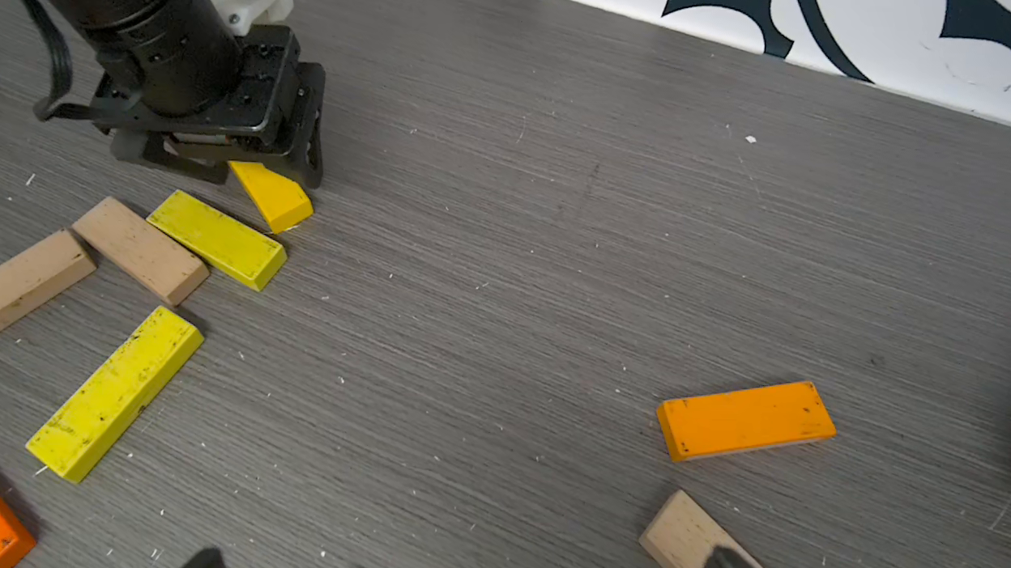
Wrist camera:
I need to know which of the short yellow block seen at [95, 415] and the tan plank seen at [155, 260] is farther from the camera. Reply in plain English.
As for the short yellow block seen at [95, 415] and the tan plank seen at [155, 260], the farther away is the tan plank.
